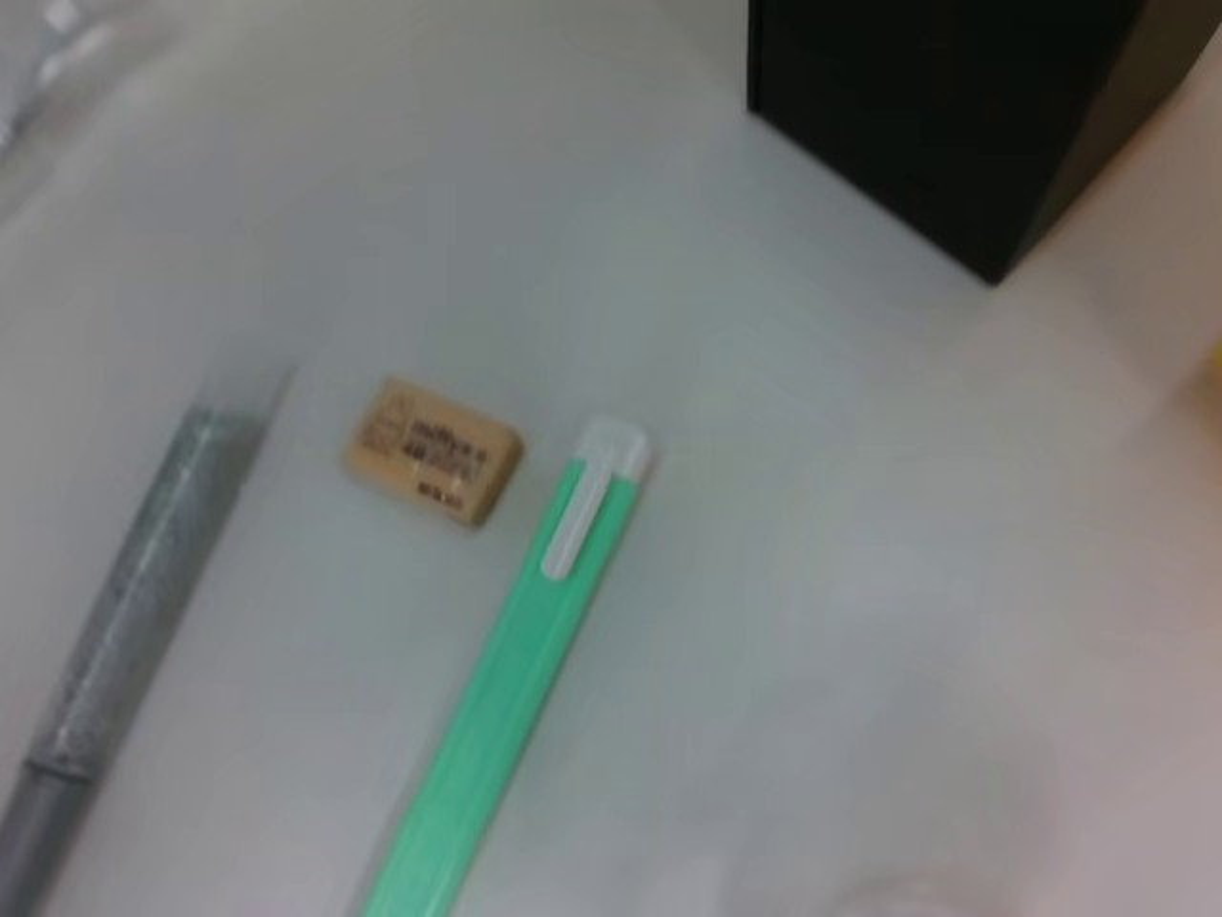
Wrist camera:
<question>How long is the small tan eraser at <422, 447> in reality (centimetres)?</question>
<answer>Estimated 3.3cm.</answer>
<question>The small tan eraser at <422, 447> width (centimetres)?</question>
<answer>Roughly 2.2cm.</answer>
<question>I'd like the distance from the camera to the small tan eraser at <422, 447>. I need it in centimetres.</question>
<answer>About 23.8cm from the camera.</answer>
